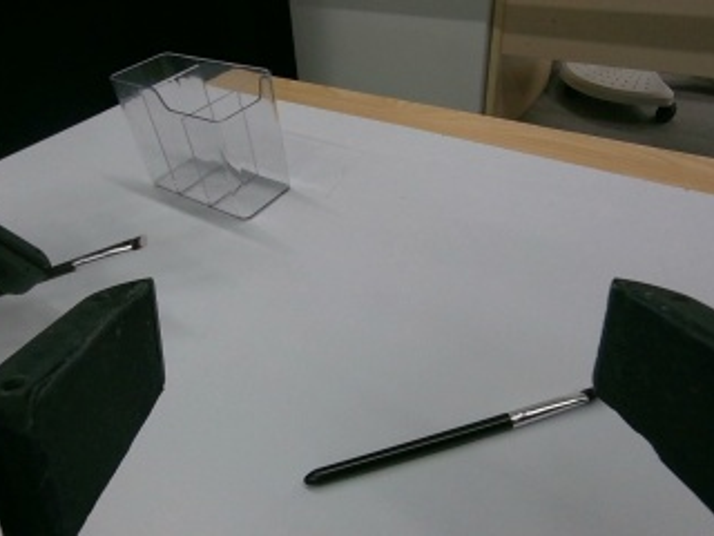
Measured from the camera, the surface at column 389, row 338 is 29cm away.
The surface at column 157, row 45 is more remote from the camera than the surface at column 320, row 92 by 53cm.
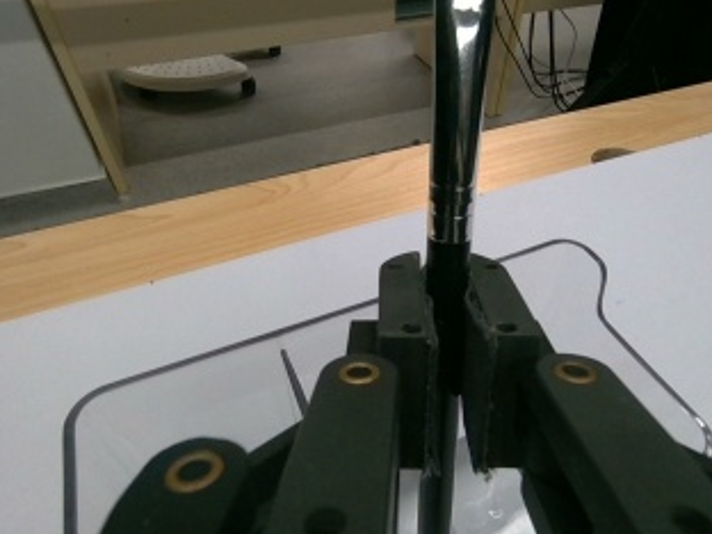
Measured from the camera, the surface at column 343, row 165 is 38cm away.
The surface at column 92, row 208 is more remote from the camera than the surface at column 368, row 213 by 96cm.
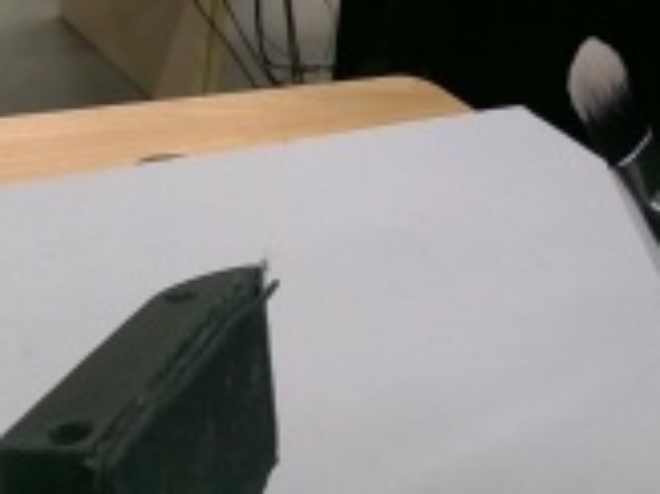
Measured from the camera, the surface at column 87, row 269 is 38cm away.
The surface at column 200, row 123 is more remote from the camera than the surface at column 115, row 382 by 47cm.
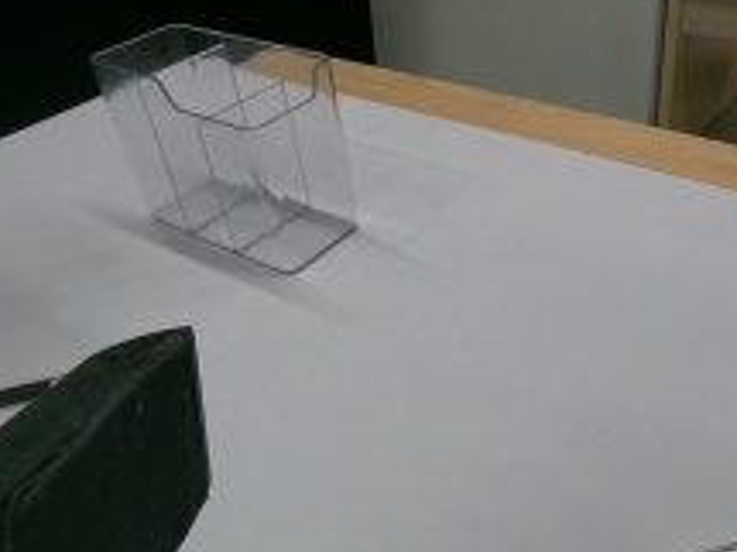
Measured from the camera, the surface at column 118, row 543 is 8cm away.
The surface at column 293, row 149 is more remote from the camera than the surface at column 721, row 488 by 13cm.
